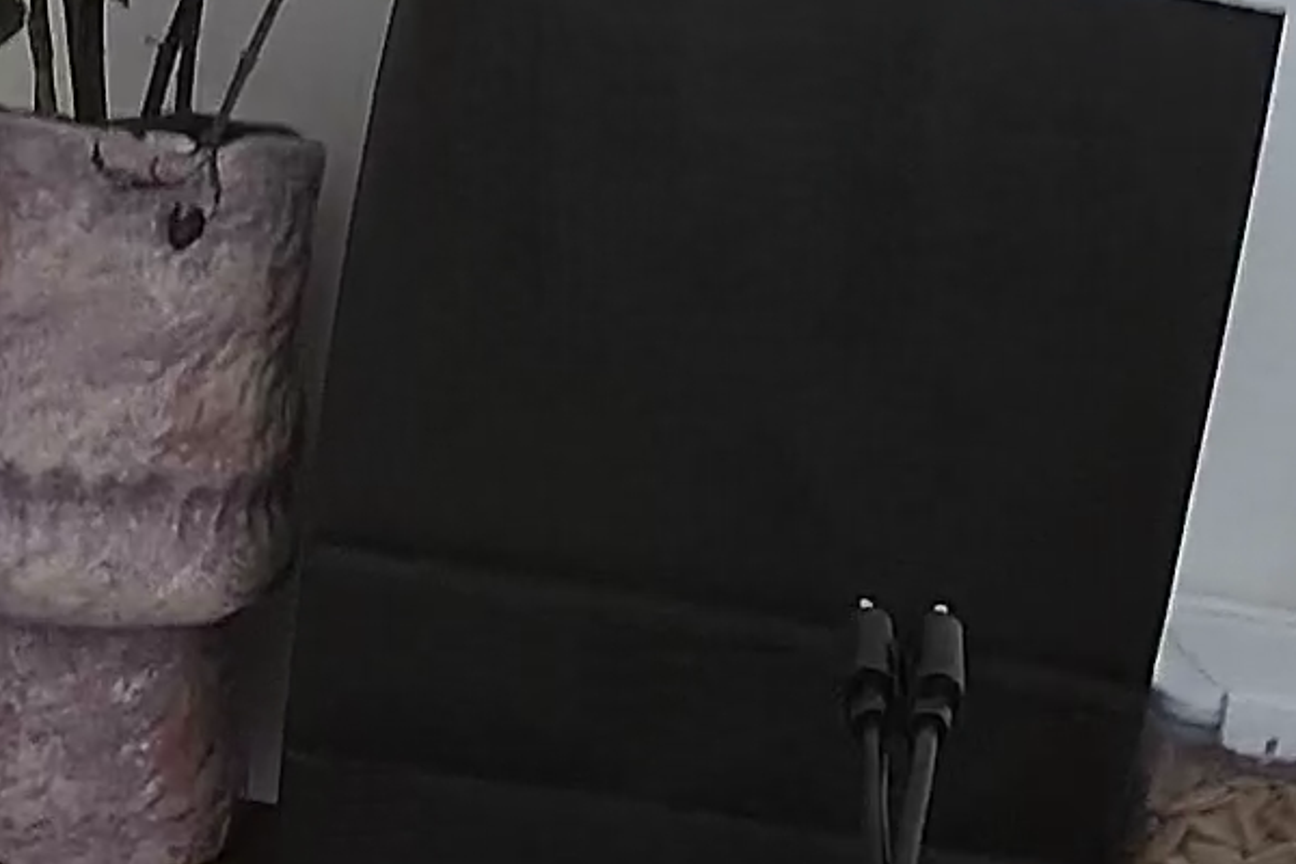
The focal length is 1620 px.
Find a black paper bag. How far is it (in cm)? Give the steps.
Location: (787, 273)
Opposite edges: (323, 393), (1177, 550)
Apparent size = sqrt((1177 - 323)^2 + (550 - 393)^2) = 868 px
Actual size: about 25.3 cm
Distance from the camera = focal length * actual size / apparent size = 1620 * 25.3 / 868 = 47.2 cm
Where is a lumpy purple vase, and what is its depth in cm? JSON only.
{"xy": [102, 411], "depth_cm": 42.7}
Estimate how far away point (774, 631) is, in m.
0.47
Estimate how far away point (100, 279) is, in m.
0.42
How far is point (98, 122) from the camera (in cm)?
41.1
